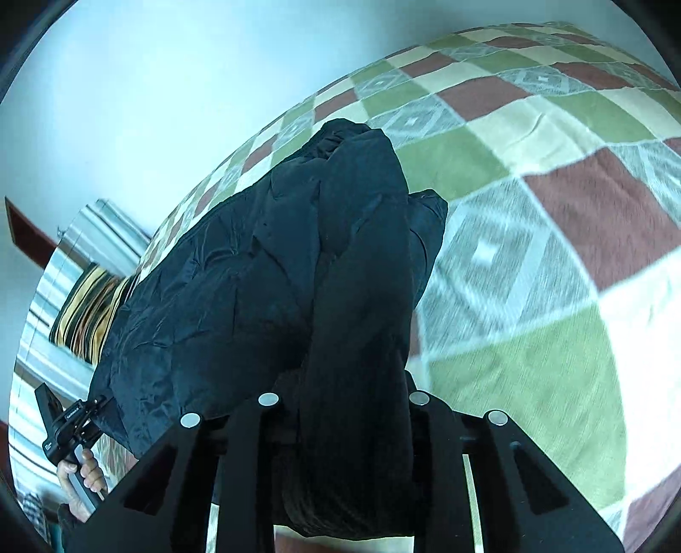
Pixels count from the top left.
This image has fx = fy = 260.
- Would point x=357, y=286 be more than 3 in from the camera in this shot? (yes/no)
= Yes.
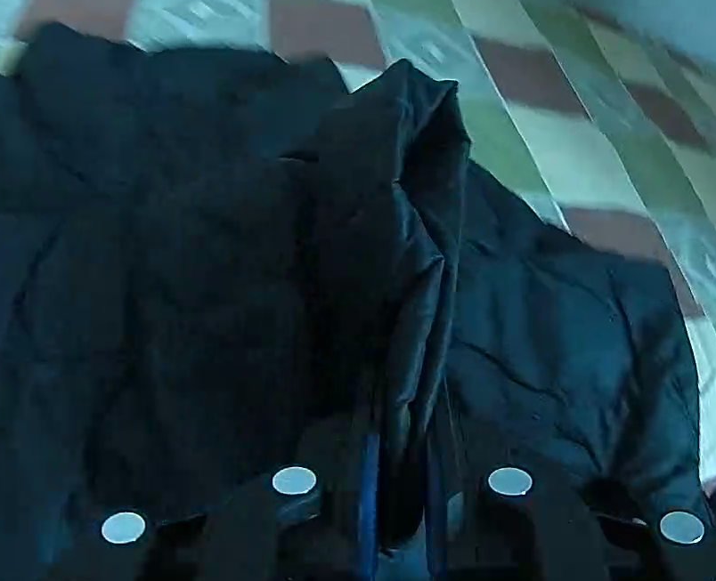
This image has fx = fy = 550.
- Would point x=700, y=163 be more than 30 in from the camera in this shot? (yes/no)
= No.
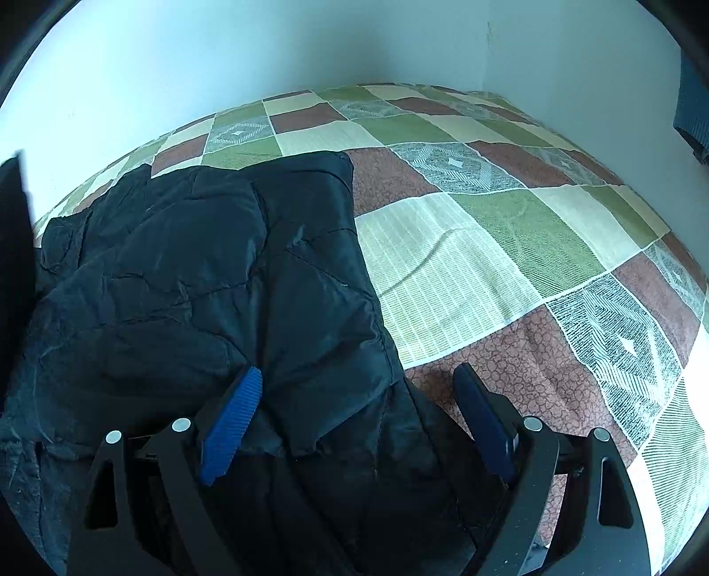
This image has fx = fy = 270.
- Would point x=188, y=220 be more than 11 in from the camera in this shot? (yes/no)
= No.
